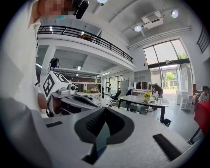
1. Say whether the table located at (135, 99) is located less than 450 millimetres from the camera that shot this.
No.
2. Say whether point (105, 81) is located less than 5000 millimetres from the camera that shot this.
No.
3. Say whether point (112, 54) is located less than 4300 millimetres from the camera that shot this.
Yes.
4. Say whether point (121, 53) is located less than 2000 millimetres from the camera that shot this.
No.
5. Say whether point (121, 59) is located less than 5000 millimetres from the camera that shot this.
Yes.
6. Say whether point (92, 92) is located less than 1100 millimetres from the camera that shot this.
No.
